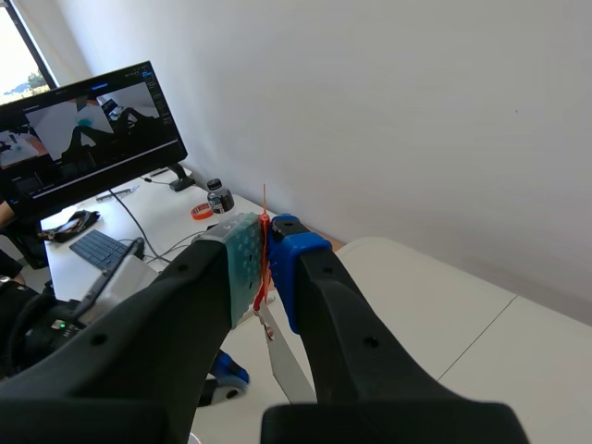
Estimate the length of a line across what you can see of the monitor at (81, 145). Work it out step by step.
Physical span ~ 35.5 cm
Edges: (59, 88), (100, 191)
Span in the image = sqrt((100 - 59)**2 + (191 - 88)**2) = 111 px
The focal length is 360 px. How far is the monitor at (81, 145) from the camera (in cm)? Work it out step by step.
Depth = focal length * physical span / span in the image = 360 * 35.5 / 111 = 115.1 cm
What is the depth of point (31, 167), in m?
1.16
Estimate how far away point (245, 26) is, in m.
0.90
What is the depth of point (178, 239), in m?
1.23
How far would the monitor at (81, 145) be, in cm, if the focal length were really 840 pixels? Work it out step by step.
Depth = focal length * physical span / span in the image = 840 * 35.5 / 111 = 268.6 cm
